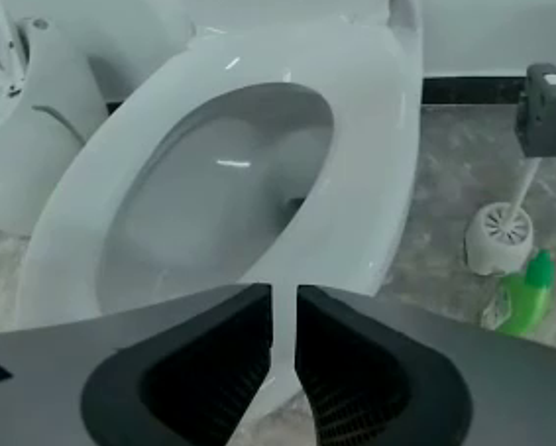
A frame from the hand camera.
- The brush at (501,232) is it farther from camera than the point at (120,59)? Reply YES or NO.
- NO.
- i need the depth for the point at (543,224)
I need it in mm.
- It's 491 millimetres away.
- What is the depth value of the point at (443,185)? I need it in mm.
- It's about 614 millimetres away.
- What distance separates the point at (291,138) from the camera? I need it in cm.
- It's roughly 44.9 centimetres from the lens.
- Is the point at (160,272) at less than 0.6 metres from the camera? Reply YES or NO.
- YES.
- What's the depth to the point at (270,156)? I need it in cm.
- 47.9 centimetres.
